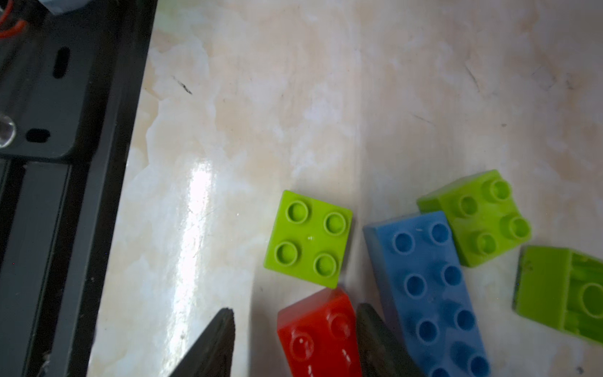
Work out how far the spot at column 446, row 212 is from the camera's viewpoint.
4.3 in

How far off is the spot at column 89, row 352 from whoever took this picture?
4.3 in

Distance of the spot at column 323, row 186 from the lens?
5.0 in

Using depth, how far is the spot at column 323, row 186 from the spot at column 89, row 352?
5.1 in

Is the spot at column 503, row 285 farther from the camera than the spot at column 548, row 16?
nope

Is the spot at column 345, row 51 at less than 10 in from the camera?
yep

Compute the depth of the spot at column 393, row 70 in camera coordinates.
5.4 in

